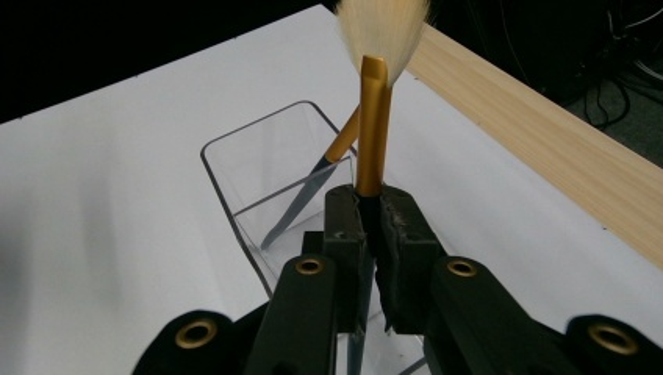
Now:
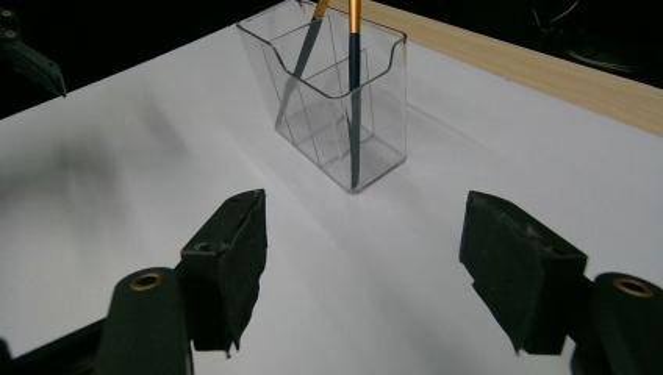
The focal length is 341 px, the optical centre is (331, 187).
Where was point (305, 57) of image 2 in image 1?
[306, 208]
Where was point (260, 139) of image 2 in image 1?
[239, 266]
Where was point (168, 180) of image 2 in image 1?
[107, 314]
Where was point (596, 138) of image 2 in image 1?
out of view
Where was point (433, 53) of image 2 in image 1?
[497, 148]
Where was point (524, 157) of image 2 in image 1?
out of view
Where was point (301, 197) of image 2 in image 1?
out of view
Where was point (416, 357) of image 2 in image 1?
out of view
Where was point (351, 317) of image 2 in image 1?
out of view
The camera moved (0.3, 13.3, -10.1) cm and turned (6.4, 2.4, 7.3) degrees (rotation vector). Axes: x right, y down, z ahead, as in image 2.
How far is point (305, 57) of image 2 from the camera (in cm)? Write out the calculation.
Same point in image 1: (306, 208)
Lens distortion: small
Without the rotation = (306, 208) rotated by (-6.4, -2.4, -7.3) degrees = (297, 251)
Shift in y = 251 - 57 = 194 px
Pixels from centre = 251 - 187 = 64 px
Depth = (focal length × move down - pixels from centre × move ahead) / shift = (341 × 13.3 - 64 × (-10.1)) / 194 = (4535.3 - (-646.4)) / 194 = 5181.7 / 194 = 26.7 cm
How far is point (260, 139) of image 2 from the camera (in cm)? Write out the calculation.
Same point in image 1: (239, 266)
Lens distortion: small
Without the rotation = (239, 266) rotated by (-6.4, -2.4, -7.3) degrees = (234, 321)
Shift in y = 321 - 139 = 182 px
Pixels from centre = 321 - 187 = 134 px
Depth = (focal length × move down - pixels from centre × move ahead) / shift = (341 × 13.3 - 134 × (-10.1)) / 182 = (4535.3 - (-1353.4)) / 182 = 5888.7 / 182 = 32.4 cm
